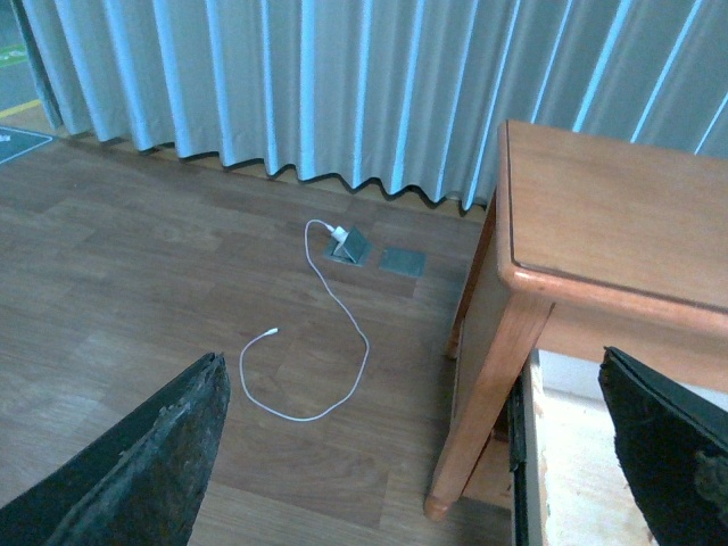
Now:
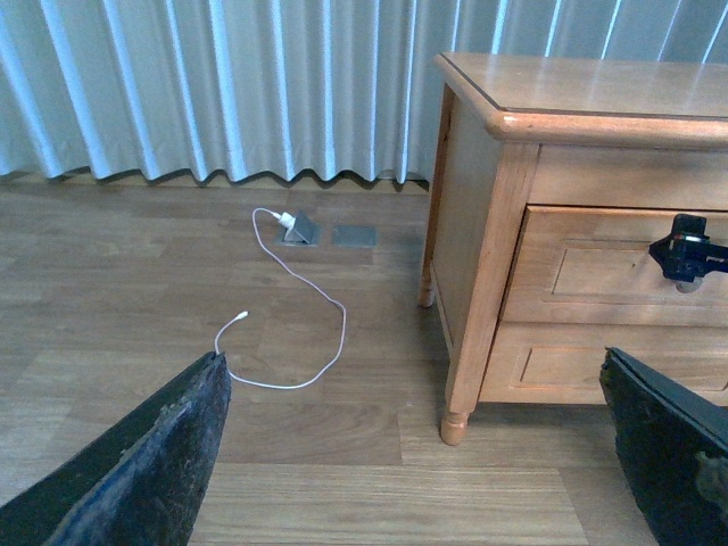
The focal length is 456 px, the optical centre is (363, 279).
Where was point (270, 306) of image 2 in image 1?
[300, 326]
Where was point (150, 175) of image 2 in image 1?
[226, 162]
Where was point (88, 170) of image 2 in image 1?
[173, 146]
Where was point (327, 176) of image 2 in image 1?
[391, 190]
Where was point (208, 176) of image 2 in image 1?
[279, 170]
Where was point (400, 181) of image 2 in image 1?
[465, 207]
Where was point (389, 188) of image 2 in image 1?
[453, 210]
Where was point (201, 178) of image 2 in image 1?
[272, 172]
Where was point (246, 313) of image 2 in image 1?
[276, 329]
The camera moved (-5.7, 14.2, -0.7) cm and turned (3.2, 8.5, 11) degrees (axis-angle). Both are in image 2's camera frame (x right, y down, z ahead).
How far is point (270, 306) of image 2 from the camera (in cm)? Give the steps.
Same point in image 1: (300, 326)
Lens distortion: small
With the camera's turn undone = (300, 326) rotated by (-3.2, -8.5, -11) degrees = (242, 372)
Shift in y = 372 - 306 = 66 px
Pixels from centre = 372 - 279 = 93 px
Depth = (focal length × move down - pixels from centre × move ahead) / shift = (456 × 14.2 - 93 × (-0.7)) / 66 = (6475.2 - (-65.1)) / 66 = 6540.3 / 66 = 99.1 cm
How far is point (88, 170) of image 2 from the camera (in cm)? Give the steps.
Same point in image 1: (173, 146)
Lens distortion: small
With the camera's turn undone = (173, 146) rotated by (-3.2, -8.5, -11) degrees = (69, 211)
Shift in y = 211 - 170 = 41 px
Pixels from centre = 211 - 279 = -68 px
Depth = (focal length × move down - pixels from centre × move ahead) / shift = (456 × 14.2 - (-68) × (-0.7)) / 41 = (6475.2 - 47.6) / 41 = 6427.6 / 41 = 156.8 cm
